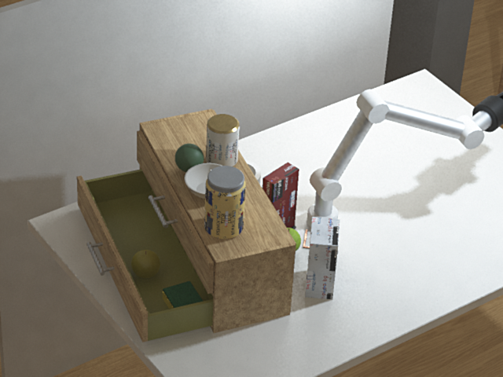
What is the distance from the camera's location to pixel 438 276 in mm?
3718

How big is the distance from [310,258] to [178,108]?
76.6cm

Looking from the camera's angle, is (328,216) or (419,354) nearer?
(328,216)

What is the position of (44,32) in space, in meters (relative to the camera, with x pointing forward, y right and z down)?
(3.748, -0.488, -0.368)

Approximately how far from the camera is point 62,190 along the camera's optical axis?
407.3cm

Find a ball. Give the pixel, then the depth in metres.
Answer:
(189, 156), 3.596 metres

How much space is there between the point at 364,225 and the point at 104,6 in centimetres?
81.8

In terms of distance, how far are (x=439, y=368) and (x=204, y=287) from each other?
1165 mm

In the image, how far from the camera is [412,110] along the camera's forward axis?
3696 mm

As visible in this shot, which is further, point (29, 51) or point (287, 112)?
point (287, 112)

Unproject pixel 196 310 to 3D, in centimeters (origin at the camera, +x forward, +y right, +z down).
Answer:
(349.5, -12.0, 26.9)

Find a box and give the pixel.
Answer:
(283, 192)

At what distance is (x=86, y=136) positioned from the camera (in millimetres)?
4017

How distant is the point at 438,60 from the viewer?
5.002m

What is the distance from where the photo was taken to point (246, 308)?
3.526 meters

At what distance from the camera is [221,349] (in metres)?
3.498

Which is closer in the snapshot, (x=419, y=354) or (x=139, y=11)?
(x=139, y=11)

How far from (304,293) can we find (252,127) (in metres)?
0.832

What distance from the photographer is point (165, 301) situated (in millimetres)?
3585
